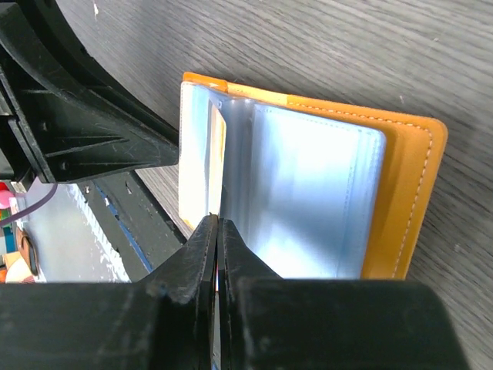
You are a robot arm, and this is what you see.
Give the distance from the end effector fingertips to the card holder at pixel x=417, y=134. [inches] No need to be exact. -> 3 inches
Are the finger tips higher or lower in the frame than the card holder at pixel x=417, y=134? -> lower
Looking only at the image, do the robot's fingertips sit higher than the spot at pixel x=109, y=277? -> yes
